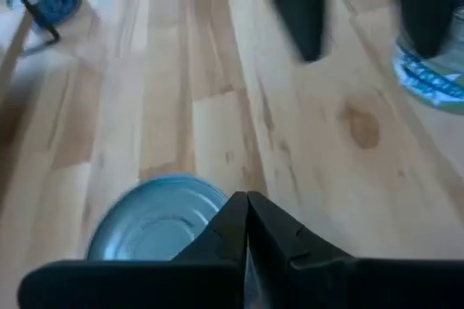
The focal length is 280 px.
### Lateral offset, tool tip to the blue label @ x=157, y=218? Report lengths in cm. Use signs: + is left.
4.2

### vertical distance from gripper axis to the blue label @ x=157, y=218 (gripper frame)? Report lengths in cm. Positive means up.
-1.9

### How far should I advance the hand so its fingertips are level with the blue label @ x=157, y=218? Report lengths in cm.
2.1

